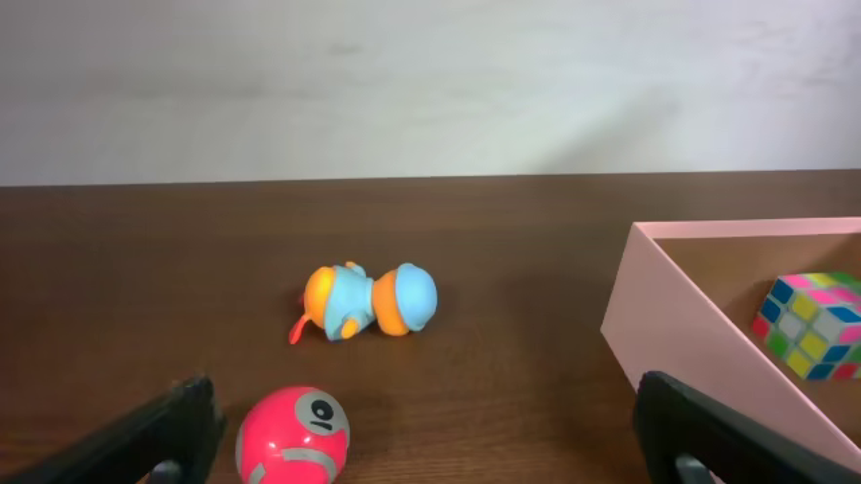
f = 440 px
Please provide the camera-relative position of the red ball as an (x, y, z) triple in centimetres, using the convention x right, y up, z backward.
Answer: (-6.8, -9.2, -21.4)
